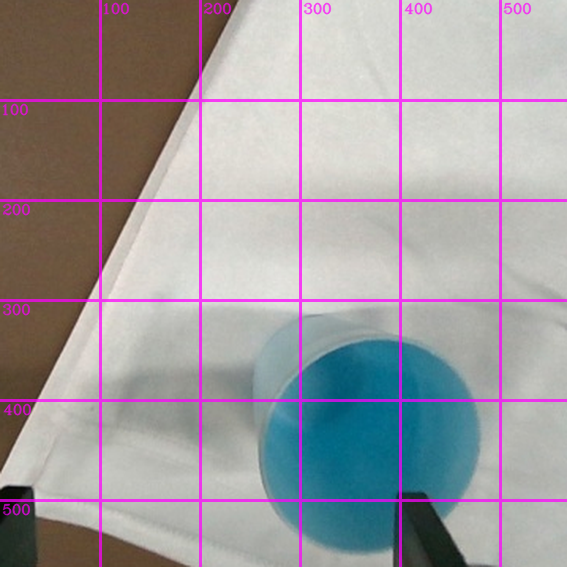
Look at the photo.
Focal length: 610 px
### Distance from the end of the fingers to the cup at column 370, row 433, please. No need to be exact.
Estimated at 5 in.

